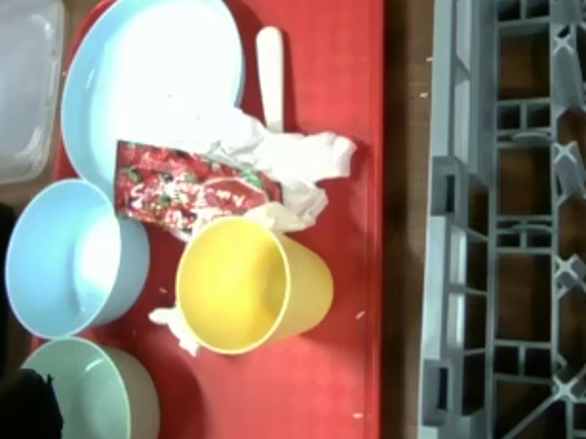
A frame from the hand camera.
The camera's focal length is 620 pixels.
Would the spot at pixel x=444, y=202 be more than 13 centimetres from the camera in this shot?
Yes
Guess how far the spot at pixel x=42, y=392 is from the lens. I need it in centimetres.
Depth: 9.7 centimetres.
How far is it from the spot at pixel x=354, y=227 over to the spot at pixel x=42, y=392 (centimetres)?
Just about 32.7 centimetres.
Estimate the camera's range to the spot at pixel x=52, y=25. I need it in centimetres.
58.5 centimetres or so.
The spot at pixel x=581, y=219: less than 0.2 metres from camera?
No
